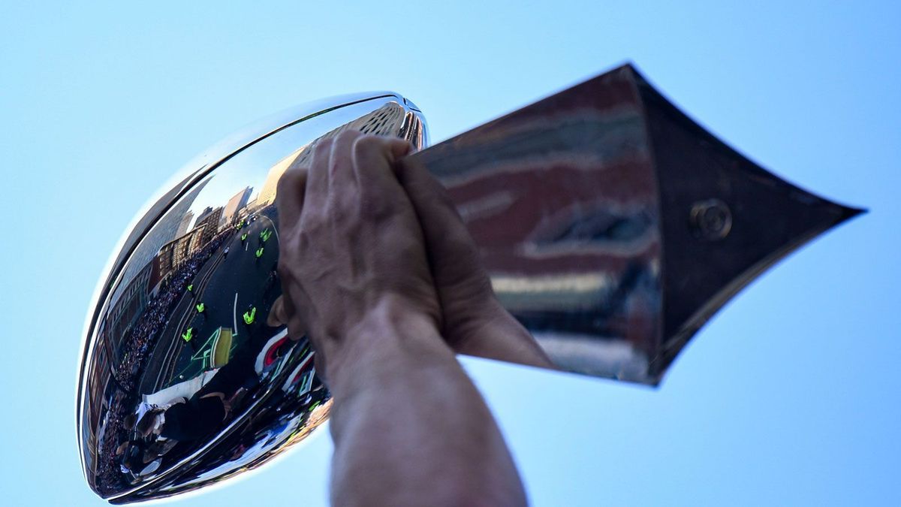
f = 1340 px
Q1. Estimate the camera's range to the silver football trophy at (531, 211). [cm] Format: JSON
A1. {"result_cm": 80.6}

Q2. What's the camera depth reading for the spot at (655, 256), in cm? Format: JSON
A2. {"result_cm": 73.5}

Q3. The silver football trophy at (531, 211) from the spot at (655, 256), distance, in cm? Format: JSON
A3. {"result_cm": 9.9}

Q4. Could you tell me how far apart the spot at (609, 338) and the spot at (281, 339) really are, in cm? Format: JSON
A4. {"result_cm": 25.5}

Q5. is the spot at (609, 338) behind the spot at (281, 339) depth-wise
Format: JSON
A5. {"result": false}

